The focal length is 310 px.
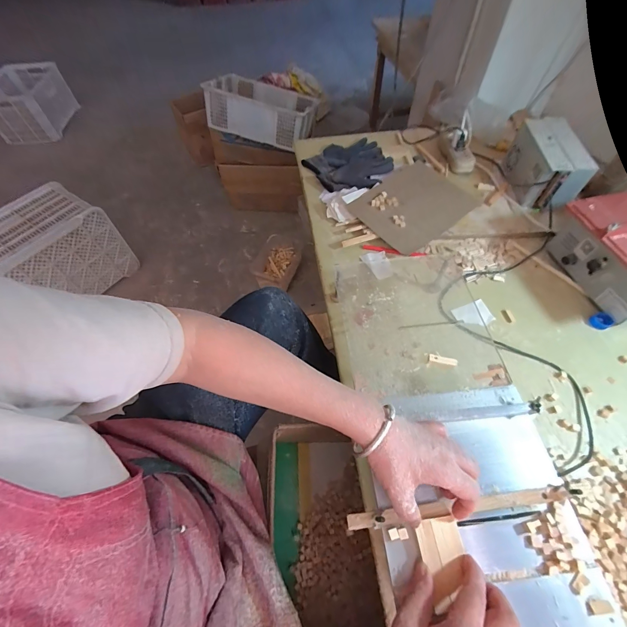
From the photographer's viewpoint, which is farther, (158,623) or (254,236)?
(254,236)

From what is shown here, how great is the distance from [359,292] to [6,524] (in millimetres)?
460

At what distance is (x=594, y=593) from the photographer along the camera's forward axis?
0.321 metres

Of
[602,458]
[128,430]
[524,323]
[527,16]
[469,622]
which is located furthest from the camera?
[527,16]

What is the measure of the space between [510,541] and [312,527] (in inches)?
16.22

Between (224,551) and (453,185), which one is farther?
(453,185)

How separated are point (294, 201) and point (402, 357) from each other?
4.071ft

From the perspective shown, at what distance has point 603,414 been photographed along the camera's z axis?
505mm

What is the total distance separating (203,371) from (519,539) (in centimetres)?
39.4

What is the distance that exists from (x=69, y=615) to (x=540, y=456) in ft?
1.594

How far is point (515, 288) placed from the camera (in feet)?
2.106

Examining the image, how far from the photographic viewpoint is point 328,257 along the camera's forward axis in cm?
68.0

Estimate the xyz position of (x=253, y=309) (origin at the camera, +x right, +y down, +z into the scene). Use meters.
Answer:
(-0.099, -0.006, 0.509)

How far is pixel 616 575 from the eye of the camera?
393 millimetres

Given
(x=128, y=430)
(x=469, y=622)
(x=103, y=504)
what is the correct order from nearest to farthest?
(x=103, y=504)
(x=469, y=622)
(x=128, y=430)

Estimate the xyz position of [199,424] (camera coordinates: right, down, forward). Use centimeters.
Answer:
(-16.5, 16.1, 45.0)

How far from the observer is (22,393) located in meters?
0.194

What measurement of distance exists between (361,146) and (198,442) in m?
0.813

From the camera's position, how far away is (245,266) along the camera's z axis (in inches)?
57.53

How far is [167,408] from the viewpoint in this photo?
456 mm

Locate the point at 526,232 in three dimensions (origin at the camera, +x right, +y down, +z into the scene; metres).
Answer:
(0.483, -0.183, 0.703)

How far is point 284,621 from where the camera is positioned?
0.364 m

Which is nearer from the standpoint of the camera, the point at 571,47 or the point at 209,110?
the point at 571,47
